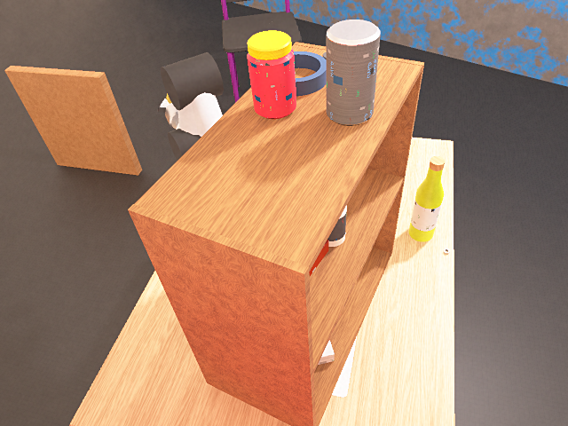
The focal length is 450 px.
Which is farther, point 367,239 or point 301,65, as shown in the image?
point 367,239

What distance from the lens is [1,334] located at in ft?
5.953

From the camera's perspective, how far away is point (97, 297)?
190.7 cm

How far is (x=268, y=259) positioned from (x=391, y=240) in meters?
0.626

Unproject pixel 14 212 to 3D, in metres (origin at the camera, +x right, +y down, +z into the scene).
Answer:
(-1.401, -0.002, 2.319)

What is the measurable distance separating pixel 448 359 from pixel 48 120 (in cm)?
225.4

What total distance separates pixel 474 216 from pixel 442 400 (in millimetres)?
1433

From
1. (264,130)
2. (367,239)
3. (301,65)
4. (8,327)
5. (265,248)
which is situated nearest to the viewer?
(265,248)

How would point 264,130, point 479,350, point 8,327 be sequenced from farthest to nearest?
point 8,327, point 479,350, point 264,130

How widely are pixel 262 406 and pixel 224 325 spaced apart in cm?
26.6

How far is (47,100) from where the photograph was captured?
2.220m

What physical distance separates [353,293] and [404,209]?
30.7 cm

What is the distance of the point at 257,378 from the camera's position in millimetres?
721

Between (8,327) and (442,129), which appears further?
(442,129)

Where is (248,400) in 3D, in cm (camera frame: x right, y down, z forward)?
(-6.7, 35.0, 83.0)

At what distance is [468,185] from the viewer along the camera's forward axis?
223.1 cm

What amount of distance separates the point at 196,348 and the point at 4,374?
4.442 ft

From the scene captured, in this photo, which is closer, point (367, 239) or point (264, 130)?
point (264, 130)

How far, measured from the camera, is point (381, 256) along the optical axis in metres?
1.053

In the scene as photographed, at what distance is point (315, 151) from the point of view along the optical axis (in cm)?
58.2

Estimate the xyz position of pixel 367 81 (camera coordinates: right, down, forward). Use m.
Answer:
(0.107, -0.168, 0.568)

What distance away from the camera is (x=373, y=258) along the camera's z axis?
1.051 meters

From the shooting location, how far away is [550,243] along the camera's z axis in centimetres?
194.3
